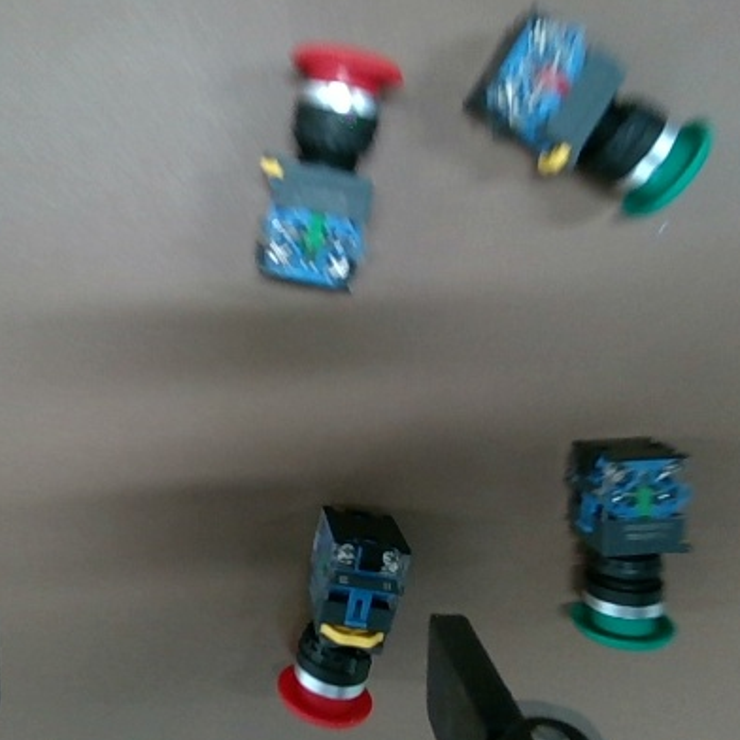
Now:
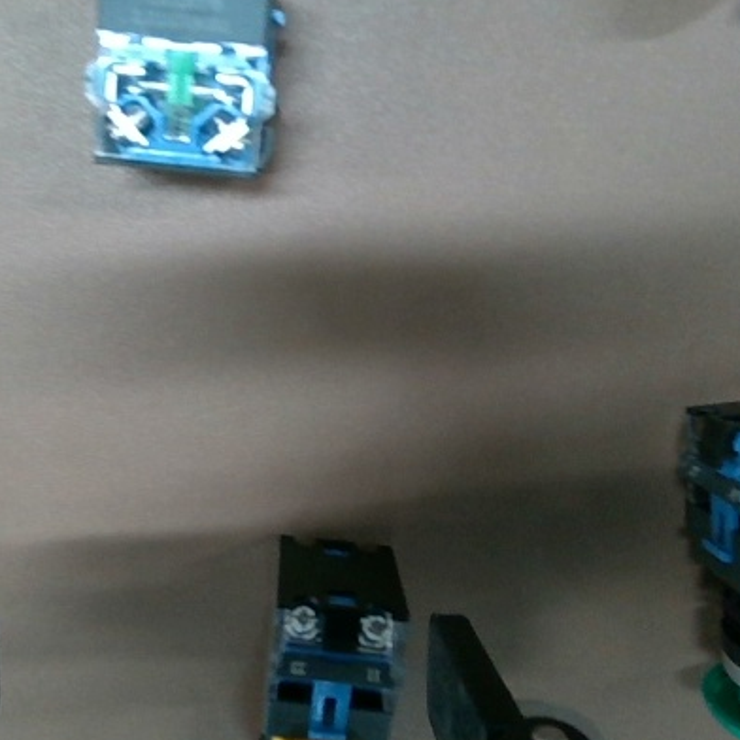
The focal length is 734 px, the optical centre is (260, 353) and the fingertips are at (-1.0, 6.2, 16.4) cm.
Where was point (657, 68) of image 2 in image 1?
[567, 242]
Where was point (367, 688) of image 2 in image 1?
[381, 594]
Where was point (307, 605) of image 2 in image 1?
[350, 543]
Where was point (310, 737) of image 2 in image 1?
[345, 623]
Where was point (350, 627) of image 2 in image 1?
[375, 558]
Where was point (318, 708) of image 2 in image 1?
[351, 606]
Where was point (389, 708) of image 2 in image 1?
[392, 608]
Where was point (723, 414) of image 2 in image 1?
[593, 445]
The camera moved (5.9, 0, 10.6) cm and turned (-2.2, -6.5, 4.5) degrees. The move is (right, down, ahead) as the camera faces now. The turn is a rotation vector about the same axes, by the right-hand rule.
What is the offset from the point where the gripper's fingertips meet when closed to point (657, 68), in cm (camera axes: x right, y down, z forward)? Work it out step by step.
Same point in image 1: (567, 242)
Lens distortion: small
Without the rotation = (567, 242) rotated by (2.2, 6.5, -4.5) degrees = (661, 177)
Parallax in y = 177 − 68 = 109 px
Pixels from centre = 177 − 353 = -176 px
Depth = (focal length × move down − pixels from centre × move ahead) / parallax = (734 × 0 − (-176) × 10.6) / 109 = (0 − (-1865.6)) / 109 = 1865.6 / 109 = 17.1 cm
Right of the camera ≈ 9.3 cm
Down from the camera ≈ -6.8 cm
Offset = (right, down, depth) − fingertips = (9.3, -6.8, 17.1) − (-1.0, 6.2, 16.4) = (10.3, -13.0, 0.7) cm
Between the fingers? no
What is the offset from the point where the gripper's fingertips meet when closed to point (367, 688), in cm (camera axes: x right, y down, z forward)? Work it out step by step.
Same point in image 1: (381, 594)
Lens distortion: small
Without the rotation = (381, 594) rotated by (2.2, 6.5, -4.5) degrees = (484, 556)
Parallax in y = 556 − 688 = -132 px
Pixels from centre = 556 − 353 = 203 px
Depth = (focal length × move down − pixels from centre × move ahead) / parallax = (734 × 0 − 203 × 10.6) / (-132) = (0 − 2151.8) / (-132) = -2151.8 / (-132) = 16.3 cm
Right of the camera = (x − centre x) × depth / focal length = (367 − 260) × 16.3 / 734 = 2.4 cm
Down from the camera = (y − centre y) × depth / focal length = (688 − 353) × 16.3 / 734 = 7.4 cm
Offset = (right, down, depth) − fingertips = (2.4, 7.4, 16.3) − (-1.0, 6.2, 16.4) = (3.4, 1.2, -0.1) cm
Between the fingers? maybe
